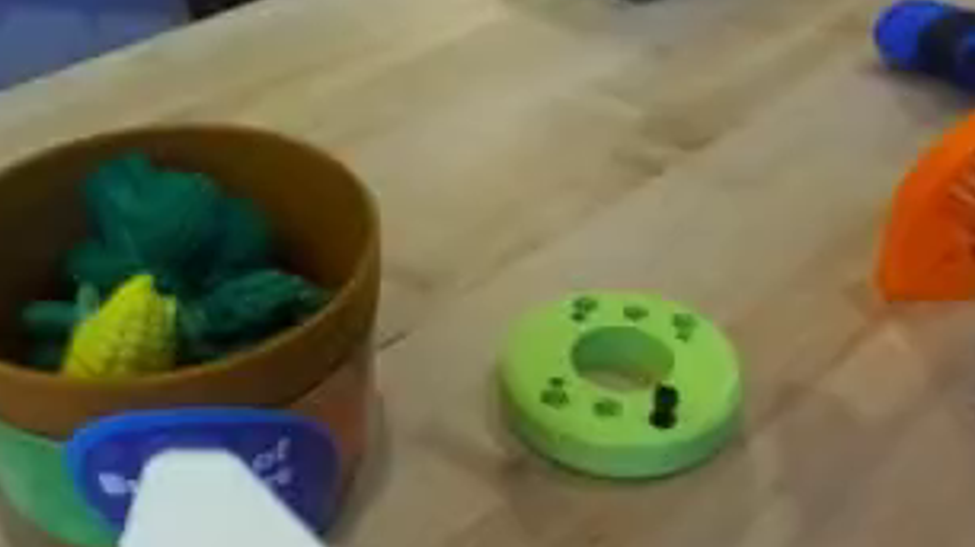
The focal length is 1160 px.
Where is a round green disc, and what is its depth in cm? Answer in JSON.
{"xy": [618, 363], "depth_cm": 44.7}
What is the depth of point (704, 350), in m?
0.43
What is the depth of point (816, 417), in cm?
43.1
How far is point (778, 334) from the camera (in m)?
0.47
